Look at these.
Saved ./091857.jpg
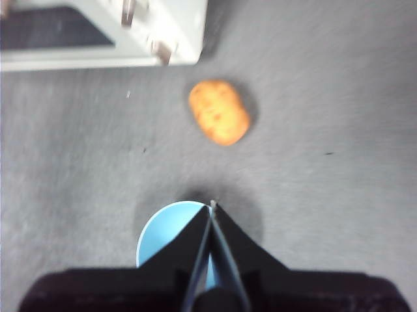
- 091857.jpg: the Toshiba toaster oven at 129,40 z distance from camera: 361 mm
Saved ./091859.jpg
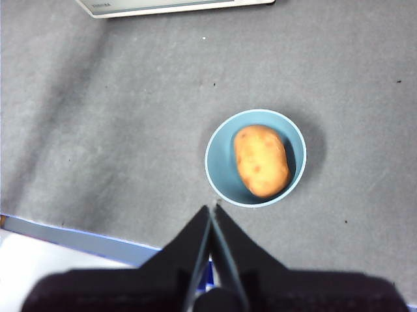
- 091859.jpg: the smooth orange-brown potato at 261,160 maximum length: 88 mm
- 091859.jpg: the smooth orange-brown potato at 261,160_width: 59 mm
